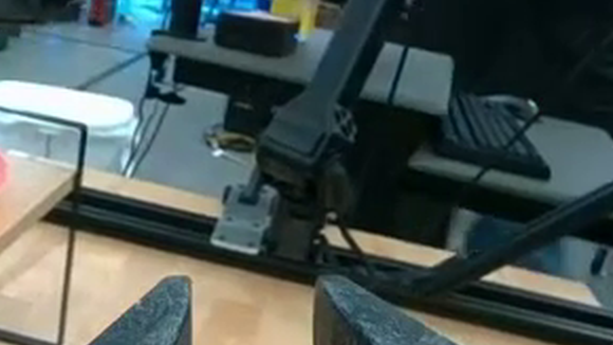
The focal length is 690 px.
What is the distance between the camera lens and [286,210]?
0.693m

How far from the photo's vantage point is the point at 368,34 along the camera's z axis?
65.8cm

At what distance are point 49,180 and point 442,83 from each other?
86.4cm

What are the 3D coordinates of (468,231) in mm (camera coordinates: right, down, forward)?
(225, 86, 1031)

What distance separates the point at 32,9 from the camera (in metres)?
0.365

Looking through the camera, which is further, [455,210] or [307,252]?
[455,210]

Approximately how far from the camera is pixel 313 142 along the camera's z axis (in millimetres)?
650

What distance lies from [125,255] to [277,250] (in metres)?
0.155

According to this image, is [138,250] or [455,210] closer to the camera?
[138,250]

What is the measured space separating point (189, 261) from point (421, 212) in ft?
1.500

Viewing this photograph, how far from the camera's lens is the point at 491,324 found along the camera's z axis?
700 millimetres

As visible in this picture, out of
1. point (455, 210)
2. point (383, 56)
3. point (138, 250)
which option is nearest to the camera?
point (138, 250)

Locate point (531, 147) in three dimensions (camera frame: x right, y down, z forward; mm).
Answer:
(330, -37, 1098)

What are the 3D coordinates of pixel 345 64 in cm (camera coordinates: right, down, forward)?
(3.3, -10.1, 66.3)

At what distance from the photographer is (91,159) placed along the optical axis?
1.850 metres

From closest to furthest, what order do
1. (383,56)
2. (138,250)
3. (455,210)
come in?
1. (138,250)
2. (455,210)
3. (383,56)

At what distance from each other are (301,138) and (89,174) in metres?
0.320

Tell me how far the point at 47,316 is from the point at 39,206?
0.180 meters

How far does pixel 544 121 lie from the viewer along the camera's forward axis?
56.90 inches

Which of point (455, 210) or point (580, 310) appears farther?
point (455, 210)

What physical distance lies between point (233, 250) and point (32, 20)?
1.229ft

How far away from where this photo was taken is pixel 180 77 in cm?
105.6

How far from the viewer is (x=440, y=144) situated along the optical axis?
1.043m
